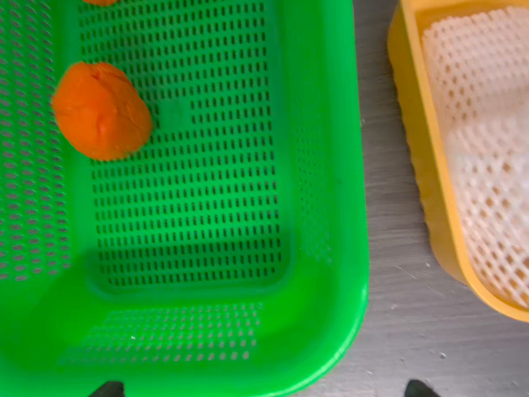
- true distance the orange at x=101, y=112 to the green basket at x=173, y=270: 12 centimeters
- nearer to lens (the orange at x=101, y=112 / the green basket at x=173, y=270): the orange
- the orange at x=101, y=112 breadth: 6 centimeters
